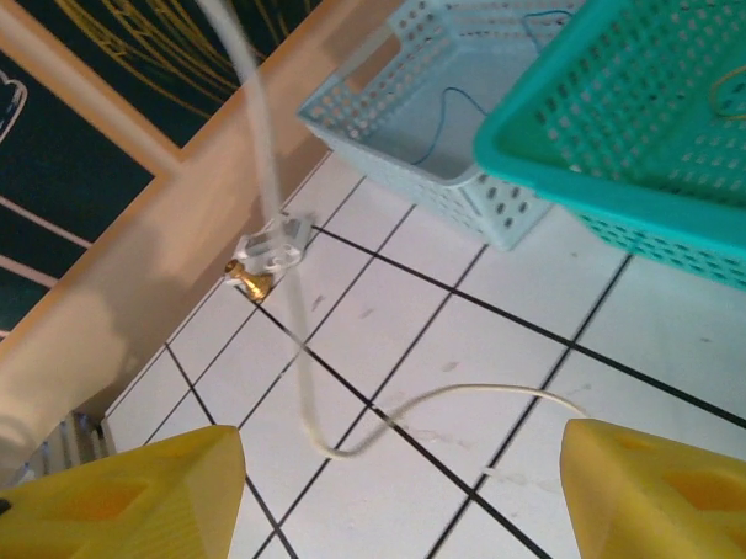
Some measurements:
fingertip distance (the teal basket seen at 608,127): 26.7 cm
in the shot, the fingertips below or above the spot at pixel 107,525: above
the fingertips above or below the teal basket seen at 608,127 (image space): below
